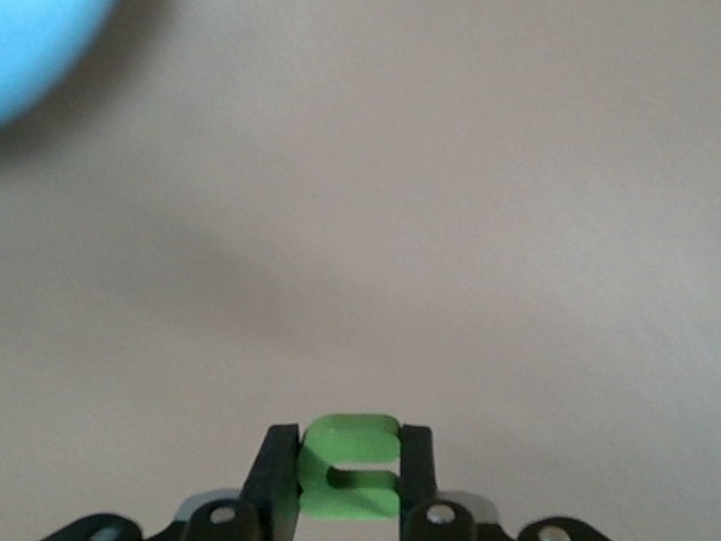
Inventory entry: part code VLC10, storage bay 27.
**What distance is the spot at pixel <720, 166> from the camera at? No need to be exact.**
about 233mm

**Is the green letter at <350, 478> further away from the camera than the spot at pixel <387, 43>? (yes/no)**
no

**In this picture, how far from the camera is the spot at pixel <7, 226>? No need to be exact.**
about 249mm

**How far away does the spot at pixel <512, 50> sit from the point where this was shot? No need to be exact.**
about 231mm

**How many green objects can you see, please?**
There is one green object.

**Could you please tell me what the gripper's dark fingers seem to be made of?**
They seem to be made of black plastic or metal.

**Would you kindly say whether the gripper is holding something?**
Yes, it is.

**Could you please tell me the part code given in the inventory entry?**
VLC10

